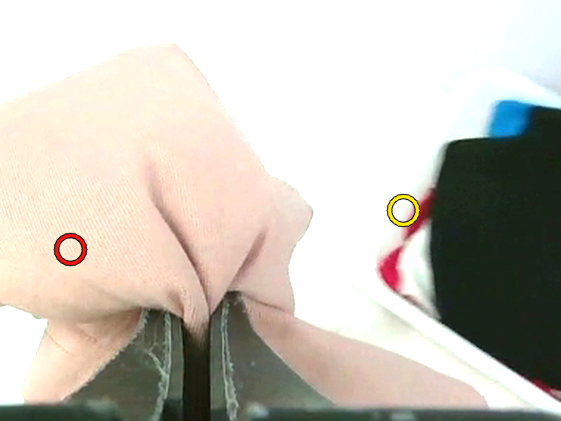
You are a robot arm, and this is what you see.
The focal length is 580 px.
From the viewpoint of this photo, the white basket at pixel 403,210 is 51 centimetres away.
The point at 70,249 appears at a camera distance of 12 centimetres.
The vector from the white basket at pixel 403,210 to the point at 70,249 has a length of 42 centimetres.
